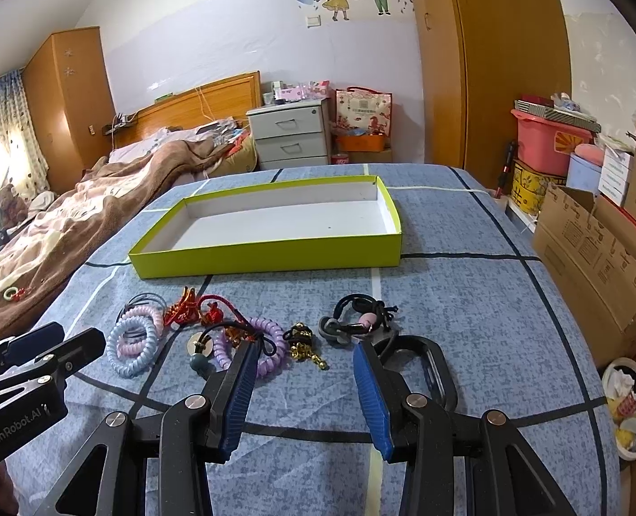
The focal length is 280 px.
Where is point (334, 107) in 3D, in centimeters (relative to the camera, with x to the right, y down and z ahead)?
(11.1, -92.2, 151.6)

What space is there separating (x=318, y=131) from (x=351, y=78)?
59.2 centimetres

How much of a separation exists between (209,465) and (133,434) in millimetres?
80

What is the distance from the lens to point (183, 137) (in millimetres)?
1486

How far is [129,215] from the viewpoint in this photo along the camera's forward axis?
664 mm

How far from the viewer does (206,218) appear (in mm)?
368

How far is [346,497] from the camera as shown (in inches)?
3.72

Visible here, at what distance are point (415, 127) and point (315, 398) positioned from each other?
1.875m

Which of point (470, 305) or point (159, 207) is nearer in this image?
point (470, 305)

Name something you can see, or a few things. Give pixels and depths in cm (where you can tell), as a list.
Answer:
- black carabiner-shaped ring (438, 369)
- empty yellow-green box (269, 257): 23.6 cm
- pink bead (364, 322): 17.4 cm
- gold charm (305, 349): 17.0 cm

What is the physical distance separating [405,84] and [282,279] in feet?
5.844

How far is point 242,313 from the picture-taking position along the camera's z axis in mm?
209

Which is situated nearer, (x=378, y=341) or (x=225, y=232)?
(x=378, y=341)

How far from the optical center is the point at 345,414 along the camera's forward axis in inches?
5.31

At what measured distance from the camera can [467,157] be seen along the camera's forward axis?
3.111 feet

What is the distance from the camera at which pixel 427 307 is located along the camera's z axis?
19.5cm

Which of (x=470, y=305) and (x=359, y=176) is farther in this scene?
(x=359, y=176)

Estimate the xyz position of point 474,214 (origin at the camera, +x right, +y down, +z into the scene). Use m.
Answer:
(0.193, -0.057, 0.301)
